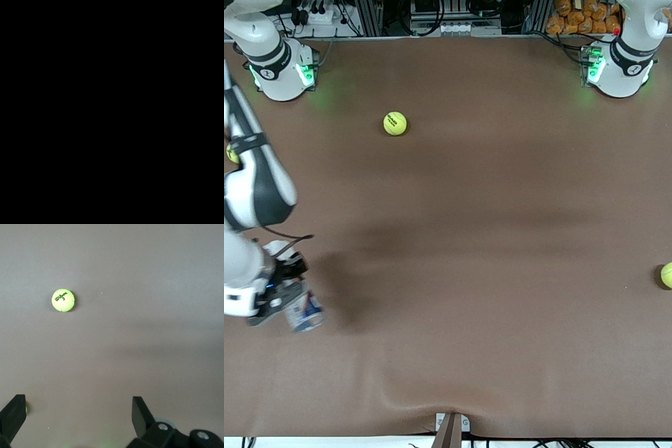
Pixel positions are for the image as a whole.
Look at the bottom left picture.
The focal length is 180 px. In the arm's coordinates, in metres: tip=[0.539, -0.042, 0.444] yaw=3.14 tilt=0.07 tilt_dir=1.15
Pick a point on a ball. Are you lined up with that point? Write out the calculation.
Ball: at (63, 300)
Where the gripper would land: (91, 336)
Offset right in the image ≈ -0.077 m
Offset up in the image ≈ 0.118 m
Image right, in the arm's axes = (cos(yaw), sin(yaw)) = (cos(3.14), sin(3.14)) = (-1.000, 0.002)
Image up, in the arm's axes = (-sin(yaw), cos(yaw)) = (-0.002, -1.000)
Move = offset right × image right + offset up × image up = -0.077 × (-1.000, 0.002) + 0.118 × (-0.002, -1.000) = (0.077, -0.118) m
Target = tip + move = (0.539, -0.042) + (0.077, -0.118) = (0.616, -0.160) m
Length of the move = √(0.077² + (-0.118)²) = 0.141 m
Lined up (within 0.02 m)? 0.141 ≥ 0.02, so no
